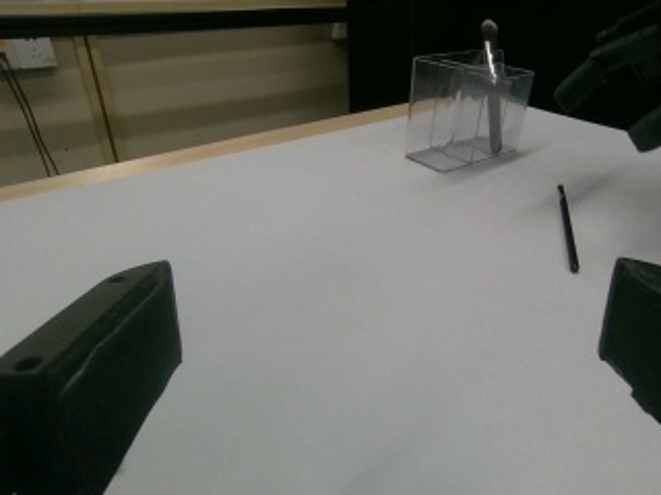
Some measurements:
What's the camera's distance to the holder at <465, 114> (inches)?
16.5 in
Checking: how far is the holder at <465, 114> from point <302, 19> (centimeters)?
100.3 cm
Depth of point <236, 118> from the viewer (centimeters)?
168.0 cm
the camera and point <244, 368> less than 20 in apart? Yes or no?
Yes
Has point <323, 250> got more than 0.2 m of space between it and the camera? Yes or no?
Yes
